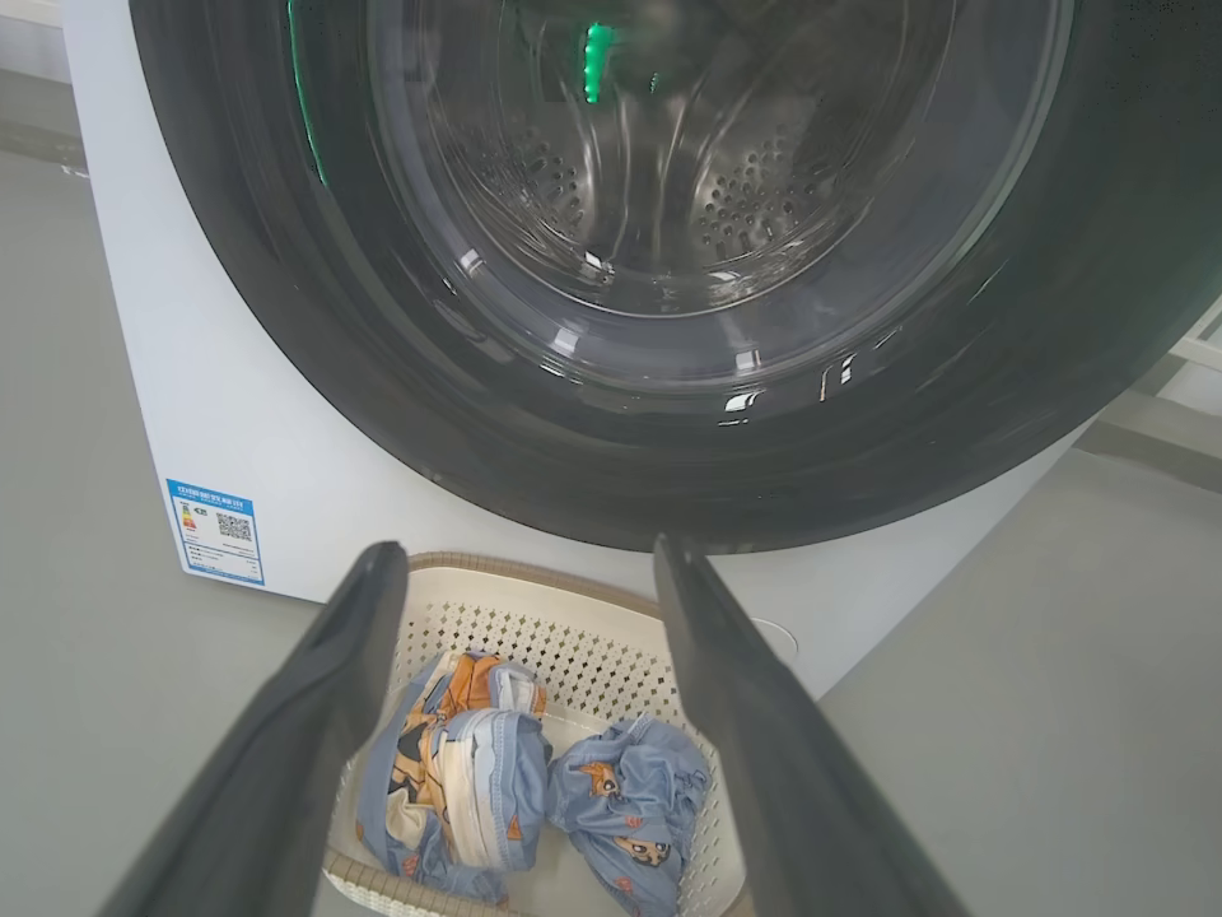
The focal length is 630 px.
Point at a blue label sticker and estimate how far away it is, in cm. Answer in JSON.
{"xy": [218, 530], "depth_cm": 48.1}
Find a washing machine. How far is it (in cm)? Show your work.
Pixel: (602, 271)
Opposite edges: (126, 347), (1167, 347)
Span in pixels = 1167 - 126 = 1041 px
Physical span: about 54.6 cm
Distance = focal length * physical span / span in pixels = 630 * 54.6 / 1041 = 33.0 cm
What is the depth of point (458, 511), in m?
0.446
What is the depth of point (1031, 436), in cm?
30.2
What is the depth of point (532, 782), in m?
0.405
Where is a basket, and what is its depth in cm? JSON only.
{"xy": [556, 622], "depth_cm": 48.8}
